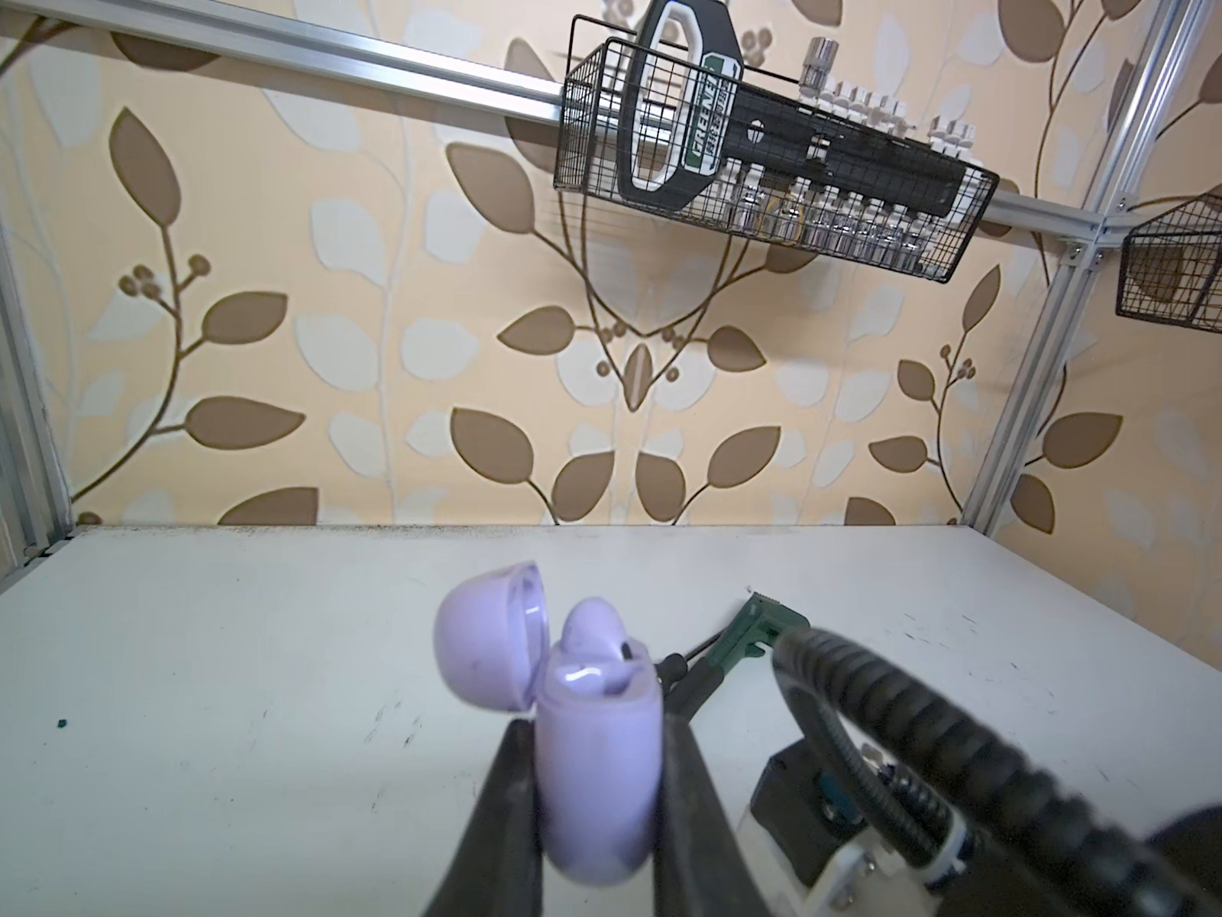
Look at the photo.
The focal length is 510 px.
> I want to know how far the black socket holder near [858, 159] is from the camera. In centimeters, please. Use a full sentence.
The black socket holder near [858, 159] appears at a camera distance of 42.0 centimeters.
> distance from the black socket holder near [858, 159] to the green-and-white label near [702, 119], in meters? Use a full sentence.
Measured in 3D, the distance from the black socket holder near [858, 159] to the green-and-white label near [702, 119] is 0.139 meters.
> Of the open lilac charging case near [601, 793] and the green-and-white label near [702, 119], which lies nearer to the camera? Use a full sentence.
In this photo, of the open lilac charging case near [601, 793] and the green-and-white label near [702, 119], the one closer to the camera is the open lilac charging case.
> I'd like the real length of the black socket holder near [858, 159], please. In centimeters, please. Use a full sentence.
Measured along its longest side, the black socket holder near [858, 159] is about 38.1 centimeters.
